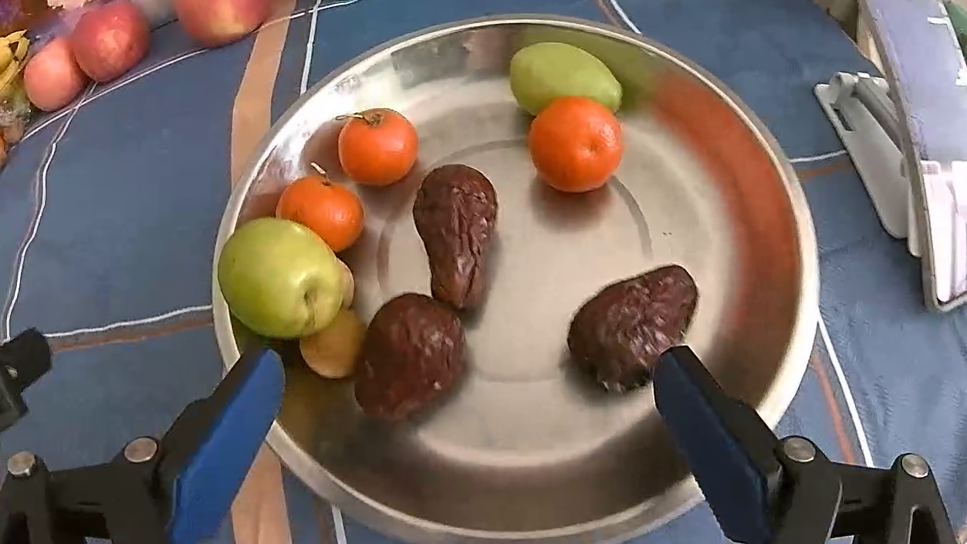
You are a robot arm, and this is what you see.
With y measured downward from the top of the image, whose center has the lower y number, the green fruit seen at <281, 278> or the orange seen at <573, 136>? the orange
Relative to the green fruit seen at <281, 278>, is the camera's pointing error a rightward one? yes
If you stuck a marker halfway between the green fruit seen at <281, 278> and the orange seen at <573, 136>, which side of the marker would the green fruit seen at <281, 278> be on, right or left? left
